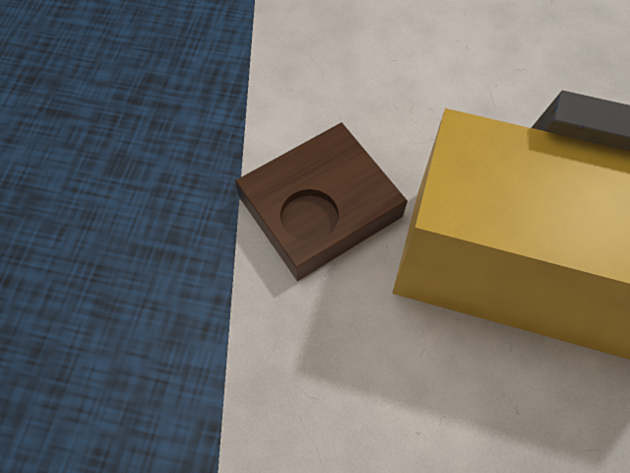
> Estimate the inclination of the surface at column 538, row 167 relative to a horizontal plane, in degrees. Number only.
0
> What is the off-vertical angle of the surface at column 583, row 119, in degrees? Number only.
72
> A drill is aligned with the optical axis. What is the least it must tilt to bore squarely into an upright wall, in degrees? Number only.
64
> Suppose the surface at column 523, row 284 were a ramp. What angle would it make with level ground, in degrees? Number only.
90
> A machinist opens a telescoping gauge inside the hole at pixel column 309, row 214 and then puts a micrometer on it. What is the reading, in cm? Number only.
3
